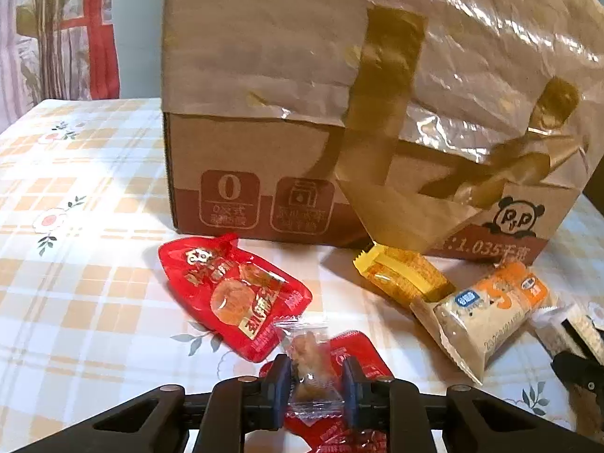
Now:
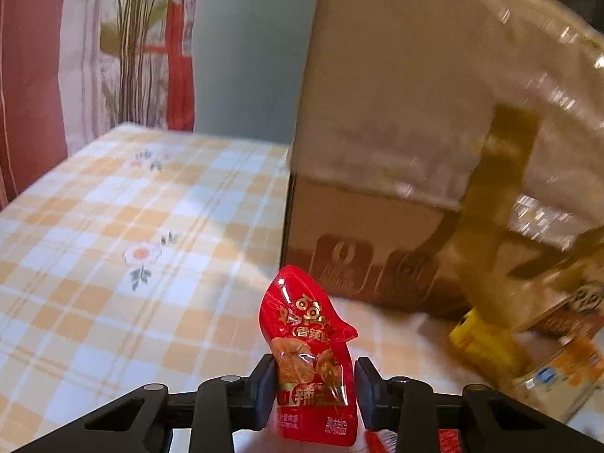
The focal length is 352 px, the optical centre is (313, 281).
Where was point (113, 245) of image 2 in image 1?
[24, 217]
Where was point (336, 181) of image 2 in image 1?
[207, 113]
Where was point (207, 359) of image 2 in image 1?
[104, 313]
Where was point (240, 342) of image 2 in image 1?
[133, 291]
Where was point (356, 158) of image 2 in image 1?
[224, 86]
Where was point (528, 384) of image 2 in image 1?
[444, 307]
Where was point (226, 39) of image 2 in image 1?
[151, 4]
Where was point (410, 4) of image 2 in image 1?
out of view
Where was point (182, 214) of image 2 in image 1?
[88, 176]
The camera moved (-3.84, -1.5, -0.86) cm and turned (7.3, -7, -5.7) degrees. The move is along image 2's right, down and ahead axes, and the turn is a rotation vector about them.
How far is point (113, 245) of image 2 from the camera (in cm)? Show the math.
Match in image 1: (24, 217)
Lens distortion: too large to triangulate
Depth ≈ 24.6 cm
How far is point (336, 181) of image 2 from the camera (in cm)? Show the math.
Match in image 1: (207, 113)
Lens distortion: too large to triangulate
Depth ≈ 18.3 cm
